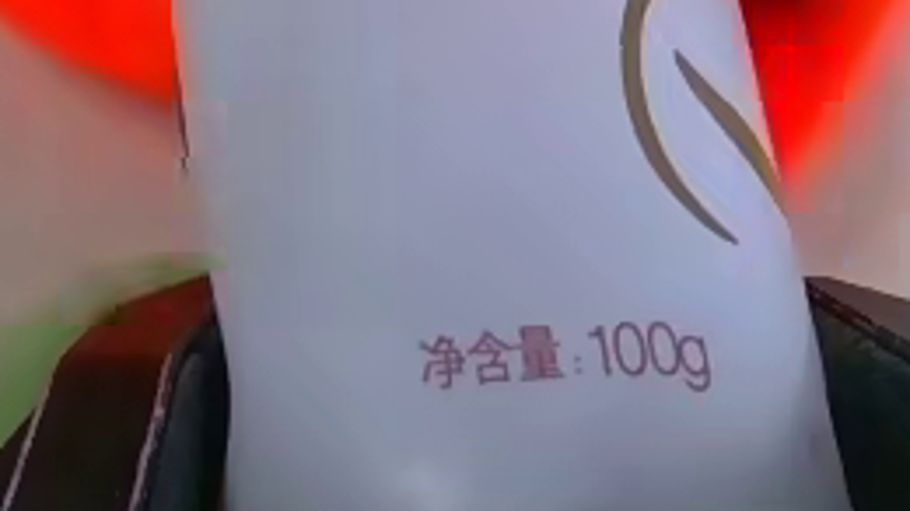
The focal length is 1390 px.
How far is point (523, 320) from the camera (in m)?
0.077
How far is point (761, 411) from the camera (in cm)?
7.8
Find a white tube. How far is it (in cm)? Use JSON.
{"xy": [540, 495], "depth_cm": 7.3}
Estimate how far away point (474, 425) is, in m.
0.075
